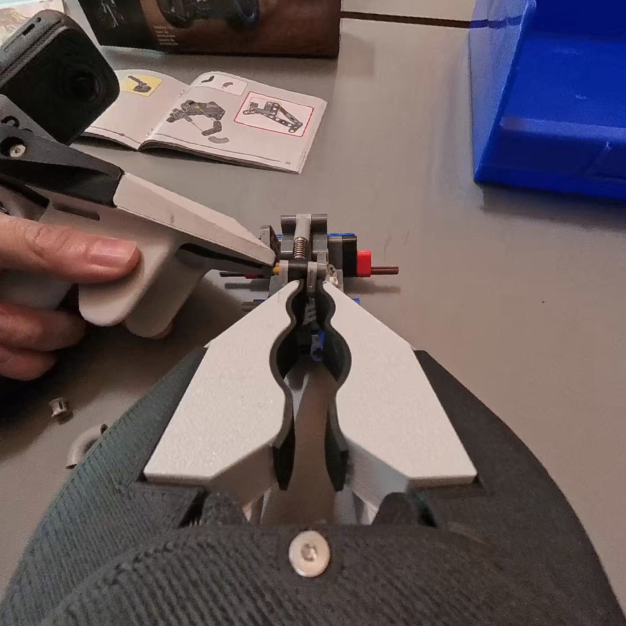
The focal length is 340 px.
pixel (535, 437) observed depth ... 162 mm
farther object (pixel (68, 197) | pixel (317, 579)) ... pixel (68, 197)
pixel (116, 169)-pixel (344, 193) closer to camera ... pixel (116, 169)
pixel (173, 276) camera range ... 166 mm
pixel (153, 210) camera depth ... 131 mm
